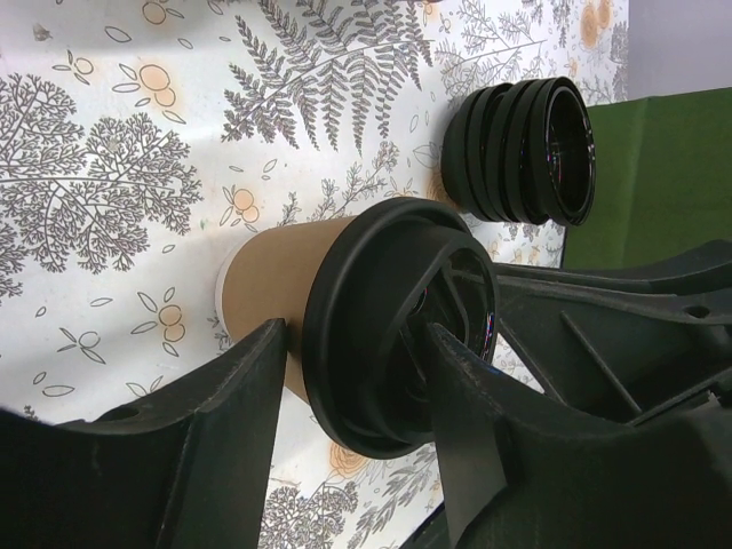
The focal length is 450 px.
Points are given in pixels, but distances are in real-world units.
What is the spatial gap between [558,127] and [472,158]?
0.241 feet

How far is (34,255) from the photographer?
156mm

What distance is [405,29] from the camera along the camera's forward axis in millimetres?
264

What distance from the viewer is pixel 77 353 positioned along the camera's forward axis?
0.168 meters

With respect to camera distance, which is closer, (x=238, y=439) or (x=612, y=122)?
(x=238, y=439)

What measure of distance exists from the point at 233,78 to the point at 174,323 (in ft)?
0.362

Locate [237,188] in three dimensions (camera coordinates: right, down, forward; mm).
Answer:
(-55, -41, 205)

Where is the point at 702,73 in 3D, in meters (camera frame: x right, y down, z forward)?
(0.384, -0.227, 0.492)

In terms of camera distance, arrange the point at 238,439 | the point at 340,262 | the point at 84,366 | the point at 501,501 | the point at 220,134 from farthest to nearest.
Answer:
the point at 220,134
the point at 84,366
the point at 340,262
the point at 238,439
the point at 501,501

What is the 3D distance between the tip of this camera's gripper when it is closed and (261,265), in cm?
4.8

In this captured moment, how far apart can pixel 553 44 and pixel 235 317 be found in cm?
37.1

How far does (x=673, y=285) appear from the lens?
18.9 centimetres

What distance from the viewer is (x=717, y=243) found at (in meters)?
0.203

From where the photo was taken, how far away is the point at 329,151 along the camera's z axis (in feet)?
0.781

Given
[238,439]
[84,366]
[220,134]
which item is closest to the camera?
[238,439]

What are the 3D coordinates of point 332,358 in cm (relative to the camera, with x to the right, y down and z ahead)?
(-0.7, 2.3, 12.9)

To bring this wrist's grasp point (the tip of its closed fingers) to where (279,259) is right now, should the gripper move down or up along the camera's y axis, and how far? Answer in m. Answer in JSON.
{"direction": "up", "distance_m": 0.025}

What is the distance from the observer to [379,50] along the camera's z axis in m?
0.252

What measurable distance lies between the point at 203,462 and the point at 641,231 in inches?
17.35

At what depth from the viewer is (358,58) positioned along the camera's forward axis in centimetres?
24.3

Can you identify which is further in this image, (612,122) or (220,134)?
(612,122)

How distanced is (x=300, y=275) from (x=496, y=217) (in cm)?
18.8

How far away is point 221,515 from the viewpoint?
0.258 ft

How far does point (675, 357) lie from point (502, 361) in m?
0.225

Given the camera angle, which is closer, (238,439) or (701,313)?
(238,439)

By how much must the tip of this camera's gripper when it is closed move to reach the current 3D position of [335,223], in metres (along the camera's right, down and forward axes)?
(-0.006, -0.037, 0.004)

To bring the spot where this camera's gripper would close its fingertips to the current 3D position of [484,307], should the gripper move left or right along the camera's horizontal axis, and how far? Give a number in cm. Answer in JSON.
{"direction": "right", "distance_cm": 4.6}
